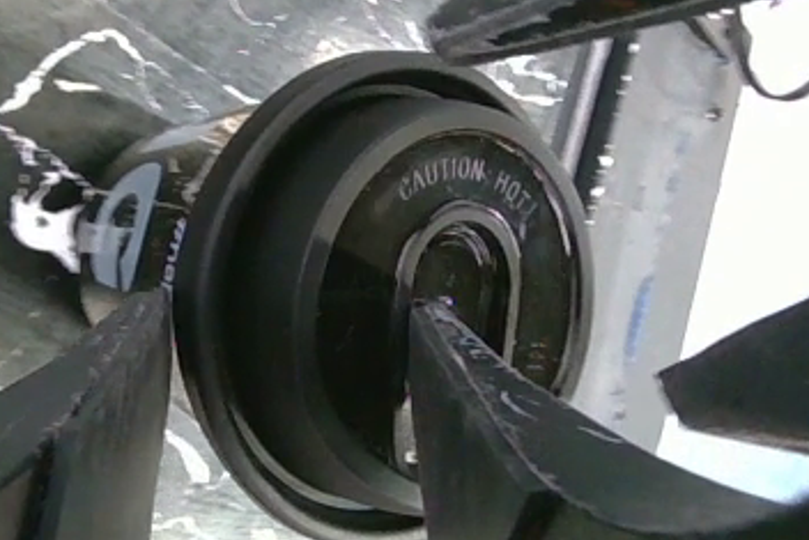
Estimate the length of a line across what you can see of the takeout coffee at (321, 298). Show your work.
Real size ≈ 7.7 cm
Opposite edges: (194, 413), (522, 118)
Size in pixels = sqrt((522 - 194)^2 + (413 - 118)^2) = 441 px
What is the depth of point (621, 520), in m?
0.062
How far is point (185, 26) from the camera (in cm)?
24.2
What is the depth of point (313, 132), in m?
0.147
